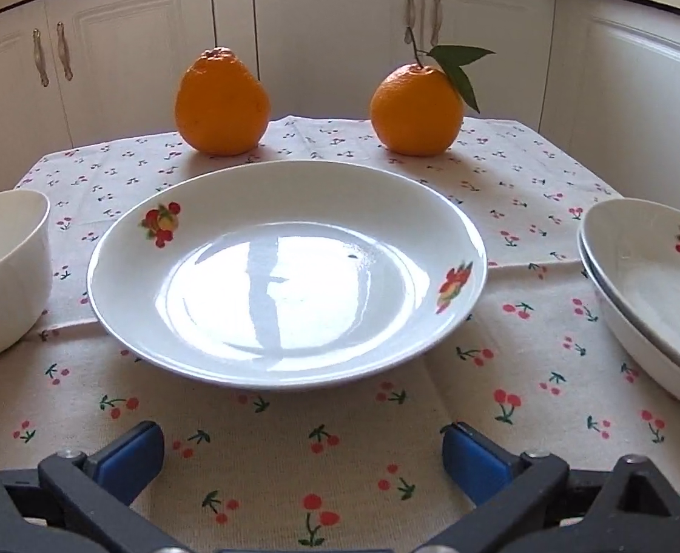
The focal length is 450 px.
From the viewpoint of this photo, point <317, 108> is 1014 millimeters away.
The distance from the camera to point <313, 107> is 1010 millimeters.
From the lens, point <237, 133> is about 354 millimeters away.
